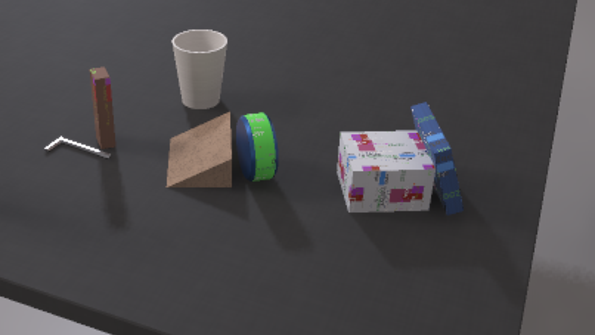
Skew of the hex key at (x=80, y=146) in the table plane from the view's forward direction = 66 deg
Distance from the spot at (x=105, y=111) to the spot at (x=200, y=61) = 159 millimeters
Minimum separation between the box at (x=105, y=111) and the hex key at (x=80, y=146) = 9 millimeters
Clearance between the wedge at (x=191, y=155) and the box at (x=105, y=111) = 74 millimeters
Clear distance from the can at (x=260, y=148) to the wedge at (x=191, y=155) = 7 millimeters
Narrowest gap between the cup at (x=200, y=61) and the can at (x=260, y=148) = 135 millimeters
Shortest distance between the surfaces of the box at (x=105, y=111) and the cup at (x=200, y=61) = 120 millimeters
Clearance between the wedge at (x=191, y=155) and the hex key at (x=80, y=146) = 77 millimeters
